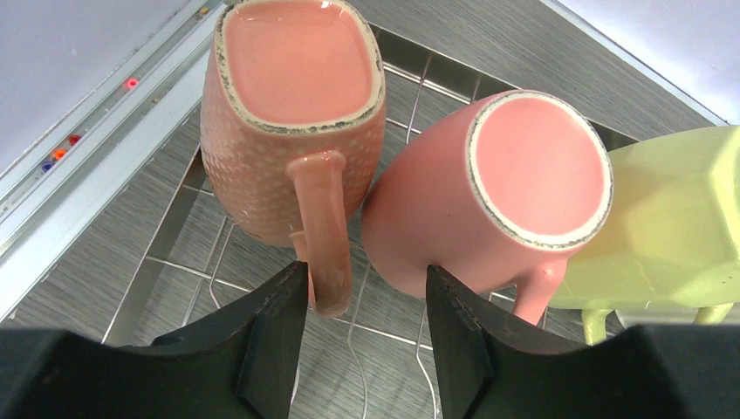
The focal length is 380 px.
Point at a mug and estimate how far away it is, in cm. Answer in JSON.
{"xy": [489, 200], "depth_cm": 11.5}
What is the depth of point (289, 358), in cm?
11.5
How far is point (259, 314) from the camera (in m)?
0.09
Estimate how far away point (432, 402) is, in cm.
24.4
